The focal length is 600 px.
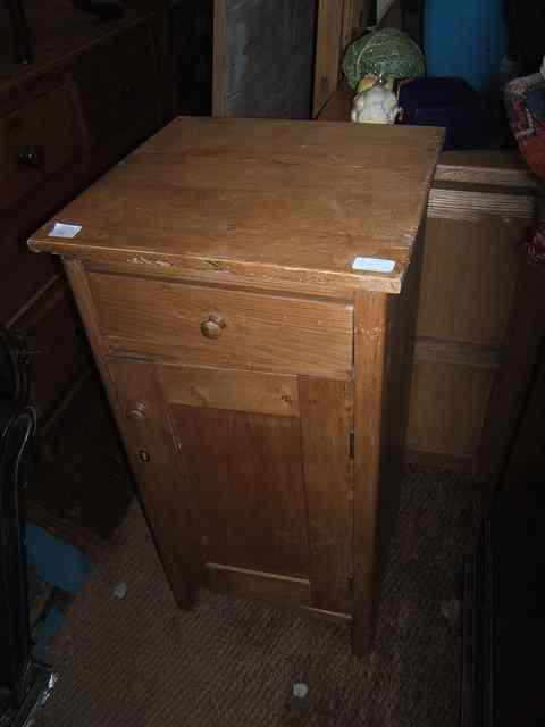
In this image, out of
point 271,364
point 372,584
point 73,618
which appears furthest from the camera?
point 73,618

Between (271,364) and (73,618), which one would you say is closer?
(271,364)

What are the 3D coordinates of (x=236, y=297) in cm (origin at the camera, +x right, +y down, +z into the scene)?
(-4, -8, 71)

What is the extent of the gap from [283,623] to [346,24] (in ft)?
4.30

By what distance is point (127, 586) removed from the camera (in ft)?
4.34

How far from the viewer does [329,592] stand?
3.52ft

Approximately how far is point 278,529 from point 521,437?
490 millimetres

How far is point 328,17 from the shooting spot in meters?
1.31

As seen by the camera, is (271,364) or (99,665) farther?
(99,665)

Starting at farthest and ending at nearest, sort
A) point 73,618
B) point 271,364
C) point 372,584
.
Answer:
point 73,618
point 372,584
point 271,364

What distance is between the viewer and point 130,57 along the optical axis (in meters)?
1.24

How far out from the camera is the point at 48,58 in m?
1.03

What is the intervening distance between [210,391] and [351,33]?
103cm

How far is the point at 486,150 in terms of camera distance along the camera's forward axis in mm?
1076

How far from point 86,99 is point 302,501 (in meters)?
0.83

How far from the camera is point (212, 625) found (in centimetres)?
125

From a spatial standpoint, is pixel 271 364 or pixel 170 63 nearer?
pixel 271 364

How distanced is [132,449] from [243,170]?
465 mm

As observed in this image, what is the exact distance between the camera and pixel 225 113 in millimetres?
1229

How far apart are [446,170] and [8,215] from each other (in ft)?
2.45

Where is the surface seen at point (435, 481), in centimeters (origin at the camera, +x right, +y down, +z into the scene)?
(40, 29, 149)

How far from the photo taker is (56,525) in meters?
1.26

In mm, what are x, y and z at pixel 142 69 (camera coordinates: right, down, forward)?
(-280, -633, 1293)
